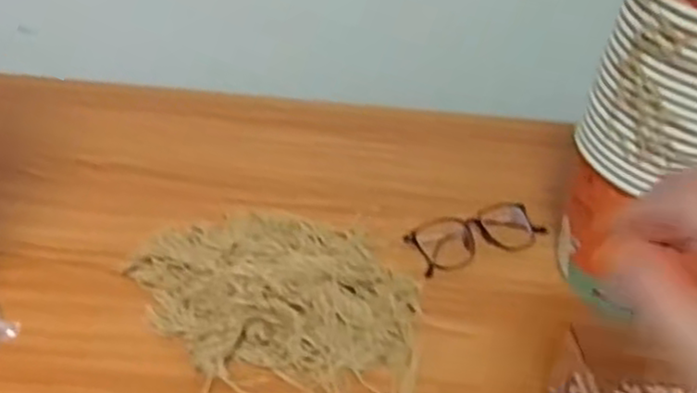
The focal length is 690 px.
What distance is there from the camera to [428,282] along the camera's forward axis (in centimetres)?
62.8

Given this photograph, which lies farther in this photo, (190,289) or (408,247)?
(408,247)

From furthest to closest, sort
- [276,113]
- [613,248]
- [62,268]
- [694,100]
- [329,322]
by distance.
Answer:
[276,113], [62,268], [329,322], [694,100], [613,248]

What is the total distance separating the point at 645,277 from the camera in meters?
0.299

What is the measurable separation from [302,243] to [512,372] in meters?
0.192

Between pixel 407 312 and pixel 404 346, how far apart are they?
0.100 feet

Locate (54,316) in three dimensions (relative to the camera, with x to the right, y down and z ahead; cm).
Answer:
(-25.2, 10.2, 58.4)

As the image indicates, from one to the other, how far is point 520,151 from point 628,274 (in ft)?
1.406

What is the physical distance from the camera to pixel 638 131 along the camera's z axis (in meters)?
0.508

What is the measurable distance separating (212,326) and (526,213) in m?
0.336

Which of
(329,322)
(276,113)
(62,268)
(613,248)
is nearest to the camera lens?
(613,248)

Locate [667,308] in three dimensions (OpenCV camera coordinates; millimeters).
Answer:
(125, 43, 285)

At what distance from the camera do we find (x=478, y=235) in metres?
0.682

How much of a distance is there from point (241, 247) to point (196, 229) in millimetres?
71

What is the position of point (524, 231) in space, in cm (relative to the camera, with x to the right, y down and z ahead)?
(16.8, 3.2, 68.3)

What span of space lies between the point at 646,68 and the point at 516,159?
0.781 ft

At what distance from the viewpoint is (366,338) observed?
0.540 meters

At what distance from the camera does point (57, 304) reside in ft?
1.960

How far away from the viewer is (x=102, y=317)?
602 mm

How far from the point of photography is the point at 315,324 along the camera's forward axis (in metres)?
0.541

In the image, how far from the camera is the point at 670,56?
0.466 meters

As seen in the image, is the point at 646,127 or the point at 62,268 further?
the point at 62,268
